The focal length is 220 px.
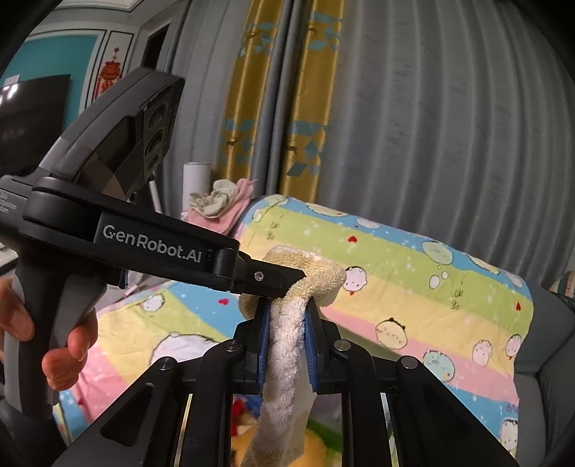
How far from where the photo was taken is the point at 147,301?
0.46 m

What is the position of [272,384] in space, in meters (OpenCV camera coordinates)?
(-0.006, 0.069, 0.095)

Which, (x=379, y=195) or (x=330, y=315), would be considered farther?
(x=379, y=195)

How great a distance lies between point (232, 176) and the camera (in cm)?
116.0

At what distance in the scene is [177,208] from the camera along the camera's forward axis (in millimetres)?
1473

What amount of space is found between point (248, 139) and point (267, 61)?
48.6 centimetres

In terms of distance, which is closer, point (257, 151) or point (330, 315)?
point (330, 315)

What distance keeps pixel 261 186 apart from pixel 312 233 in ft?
1.86

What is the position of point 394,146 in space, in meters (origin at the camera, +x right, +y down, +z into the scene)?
(0.458, -0.422, 0.787)

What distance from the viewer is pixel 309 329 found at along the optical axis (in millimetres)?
92

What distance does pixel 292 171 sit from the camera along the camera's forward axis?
3.400 ft

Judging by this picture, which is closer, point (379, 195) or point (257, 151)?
point (379, 195)

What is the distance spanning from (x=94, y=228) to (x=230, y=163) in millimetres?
1204

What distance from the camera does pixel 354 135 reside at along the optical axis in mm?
852

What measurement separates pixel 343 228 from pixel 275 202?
25.8 centimetres

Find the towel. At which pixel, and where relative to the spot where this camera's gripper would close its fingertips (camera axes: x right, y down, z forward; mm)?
(288, 338), offset (0, 7, -30)

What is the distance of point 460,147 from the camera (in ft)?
2.12

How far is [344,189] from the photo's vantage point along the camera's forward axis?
942 mm
